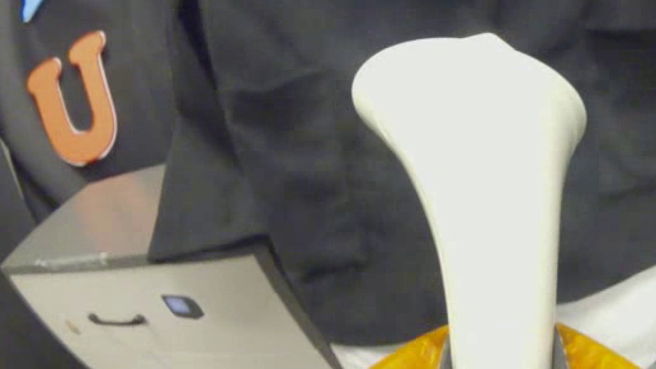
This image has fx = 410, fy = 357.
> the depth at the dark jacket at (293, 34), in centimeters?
Somewhere near 25.7 centimeters.
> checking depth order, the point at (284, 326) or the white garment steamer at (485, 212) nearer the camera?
the white garment steamer at (485, 212)
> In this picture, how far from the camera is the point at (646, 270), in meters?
Somewhere near 0.273 meters.
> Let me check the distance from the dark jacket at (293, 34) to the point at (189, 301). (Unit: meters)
I get 0.297 meters.
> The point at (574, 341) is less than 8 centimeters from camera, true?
No
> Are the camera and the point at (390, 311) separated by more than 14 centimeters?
Yes
